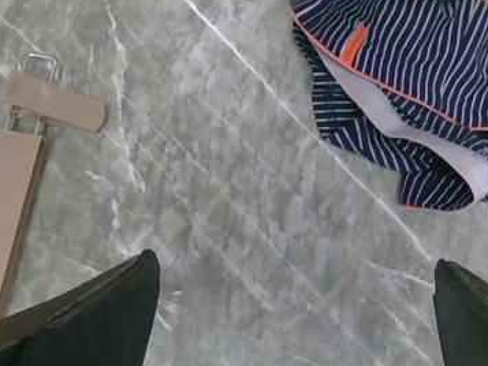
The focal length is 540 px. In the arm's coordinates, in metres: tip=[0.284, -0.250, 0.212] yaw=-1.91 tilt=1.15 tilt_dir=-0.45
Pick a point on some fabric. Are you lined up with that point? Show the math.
Fabric: at (402, 18)
Spot straight below the gripper: (229, 311)
Offset right in the image: about 0.106 m
Offset up in the image: about 0.204 m
Image right, in the arm's axes = (cos(yaw), sin(yaw)) = (cos(-1.91), sin(-1.91)) = (-0.333, -0.943)
Image up, in the arm's axes = (-sin(yaw), cos(yaw)) = (0.943, -0.333)
Move = offset right * image right + offset up * image up = 0.106 * (-0.333, -0.943) + 0.204 * (0.943, -0.333) = (0.157, -0.168) m
New position = tip + move = (0.284, -0.250) + (0.157, -0.168) = (0.441, -0.418) m
Distance to move = sqrt(0.157^2 + (-0.168)^2) = 0.230 m
Lined up (within 0.02 m)? 0.230 >= 0.02, so no
